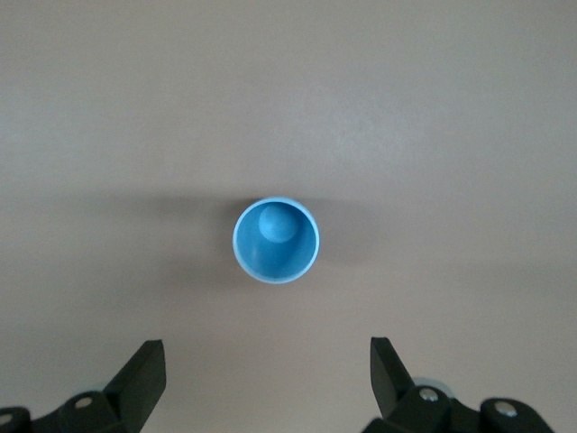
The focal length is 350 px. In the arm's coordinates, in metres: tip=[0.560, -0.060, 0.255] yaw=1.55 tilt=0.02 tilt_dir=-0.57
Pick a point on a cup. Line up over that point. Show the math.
Cup: at (275, 236)
Where the gripper would land: (282, 241)
Gap right in the picture ≈ -0.007 m
Gap up in the picture ≈ 0.004 m
Picture right, in the arm's axes = (cos(yaw), sin(yaw)) = (cos(1.55), sin(1.55)) = (0.021, 1.000)
Picture up, in the arm's axes = (-sin(yaw), cos(yaw)) = (-1.000, 0.021)
Move = gap right * picture right + gap up * picture up = -0.007 * (0.021, 1.000) + 0.004 * (-1.000, 0.021) = (-0.004, -0.007) m
New position = tip + move = (0.560, -0.060) + (-0.004, -0.007) = (0.556, -0.067) m
Distance to move = sqrt((-0.004)^2 + (-0.007)^2) = 0.008 m
Lined up before the move (within 0.02 m)? 0.008 < 0.02, so yes
